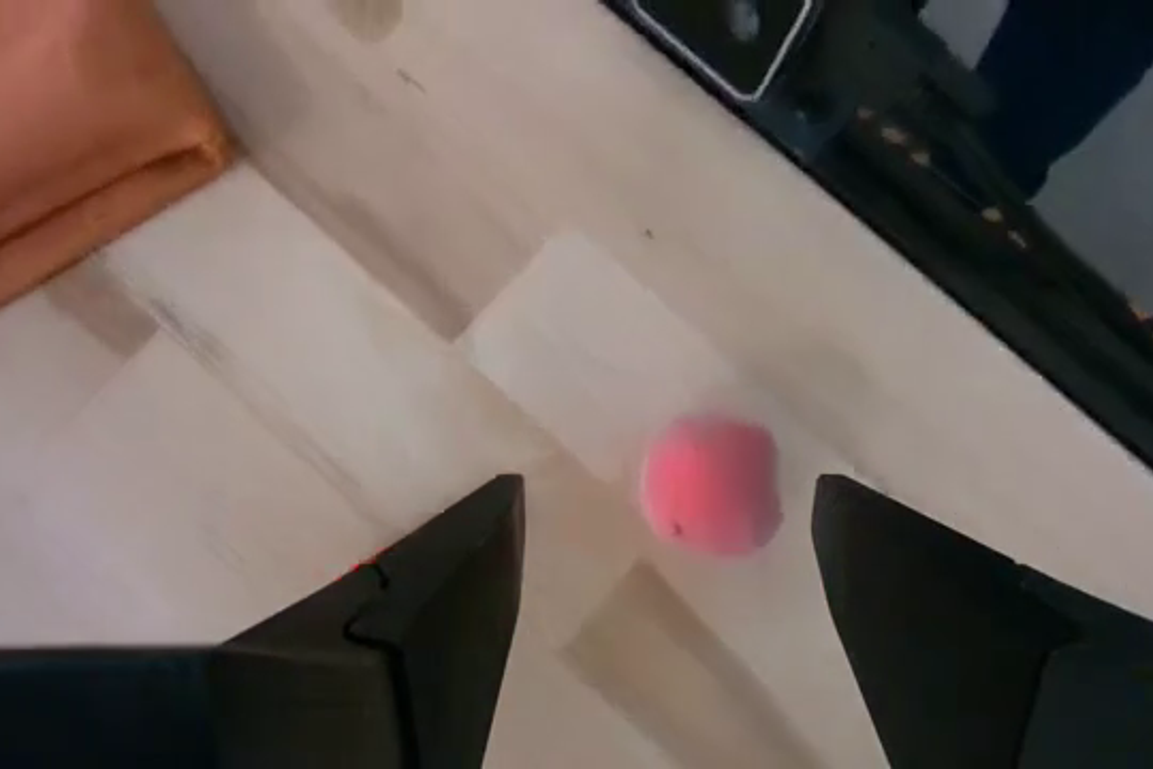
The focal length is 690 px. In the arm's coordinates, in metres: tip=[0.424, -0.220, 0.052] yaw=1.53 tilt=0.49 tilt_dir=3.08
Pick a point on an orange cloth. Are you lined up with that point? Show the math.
Orange cloth: pixel (75, 124)
Where the gripper would land: (664, 504)
Offset right in the image: about -0.138 m
Offset up in the image: about 0.088 m
Image right, in the arm's axes = (cos(yaw), sin(yaw)) = (cos(1.53), sin(1.53)) = (0.041, 0.999)
Image up, in the arm's axes = (-sin(yaw), cos(yaw)) = (-0.999, 0.041)
Move = offset right * image right + offset up * image up = -0.138 * (0.041, 0.999) + 0.088 * (-0.999, 0.041) = (-0.094, -0.134) m
Target = tip + move = (0.424, -0.220) + (-0.094, -0.134) = (0.330, -0.354) m
Distance to move = sqrt((-0.094)^2 + (-0.134)^2) = 0.164 m
Lined up (within 0.02 m)? 0.164 >= 0.02, so no
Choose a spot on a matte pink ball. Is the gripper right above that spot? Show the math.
Matte pink ball: pixel (712, 505)
Where the gripper would land: (664, 504)
Offset right in the image: about 0.010 m
Offset up in the image: about 0.000 m
Image right, in the arm's axes = (cos(yaw), sin(yaw)) = (cos(1.53), sin(1.53)) = (0.041, 0.999)
Image up, in the arm's axes = (-sin(yaw), cos(yaw)) = (-0.999, 0.041)
Move = offset right * image right + offset up * image up = 0.010 * (0.041, 0.999) + 0.000 * (-0.999, 0.041) = (0.000, 0.010) m
Target = tip + move = (0.424, -0.220) + (0.000, 0.010) = (0.424, -0.210) m
Distance to move = sqrt(0.000^2 + 0.010^2) = 0.010 m
Lined up (within 0.02 m)? 0.010 < 0.02, so yes
